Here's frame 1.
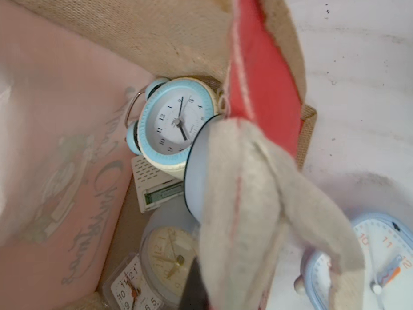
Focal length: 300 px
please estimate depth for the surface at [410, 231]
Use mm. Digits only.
243

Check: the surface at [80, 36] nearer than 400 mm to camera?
yes

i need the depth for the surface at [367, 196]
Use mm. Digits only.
271

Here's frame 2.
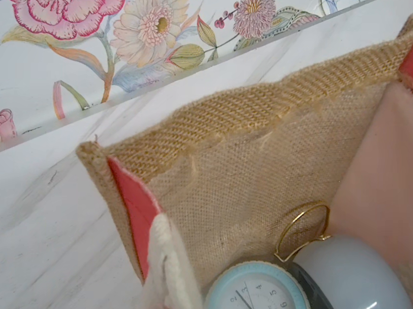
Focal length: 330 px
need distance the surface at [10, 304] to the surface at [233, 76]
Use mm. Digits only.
405

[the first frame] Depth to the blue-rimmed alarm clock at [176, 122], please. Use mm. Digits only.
237

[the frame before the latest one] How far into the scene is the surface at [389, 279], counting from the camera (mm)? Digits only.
249

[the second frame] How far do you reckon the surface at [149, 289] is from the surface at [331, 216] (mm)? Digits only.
206

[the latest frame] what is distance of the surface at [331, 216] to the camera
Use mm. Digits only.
278

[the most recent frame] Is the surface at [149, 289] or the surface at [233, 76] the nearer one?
surface at [149, 289]

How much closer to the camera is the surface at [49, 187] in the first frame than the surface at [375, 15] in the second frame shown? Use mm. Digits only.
407

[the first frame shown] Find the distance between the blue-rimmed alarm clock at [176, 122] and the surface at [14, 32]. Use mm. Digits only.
121

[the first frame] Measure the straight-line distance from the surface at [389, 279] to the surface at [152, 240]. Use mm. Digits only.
200

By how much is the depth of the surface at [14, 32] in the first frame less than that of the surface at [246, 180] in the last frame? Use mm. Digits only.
58

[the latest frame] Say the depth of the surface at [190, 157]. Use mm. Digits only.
166

